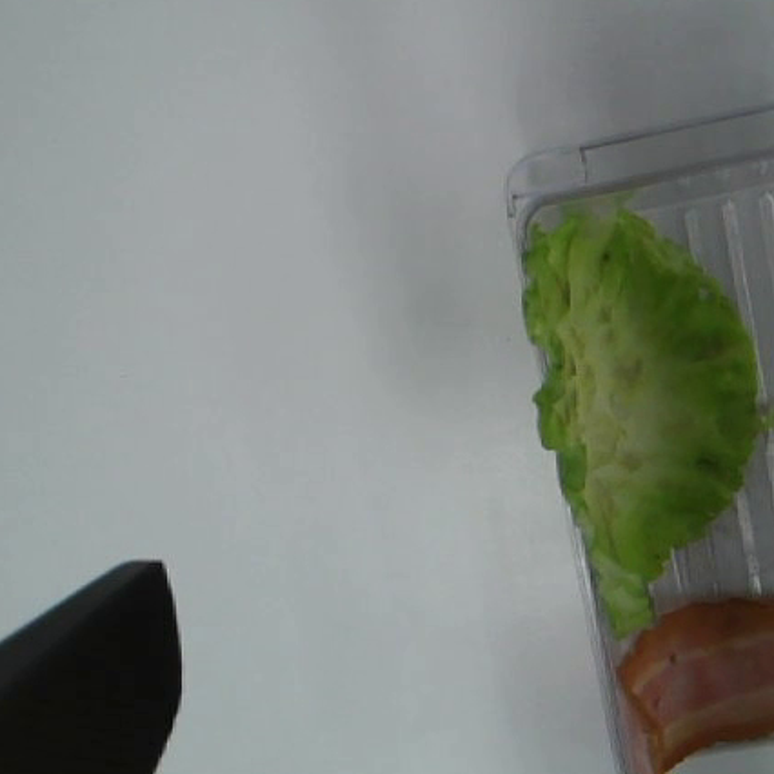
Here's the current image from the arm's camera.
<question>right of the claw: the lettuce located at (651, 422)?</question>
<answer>yes</answer>
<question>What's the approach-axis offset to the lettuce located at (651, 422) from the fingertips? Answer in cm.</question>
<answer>14.0 cm</answer>
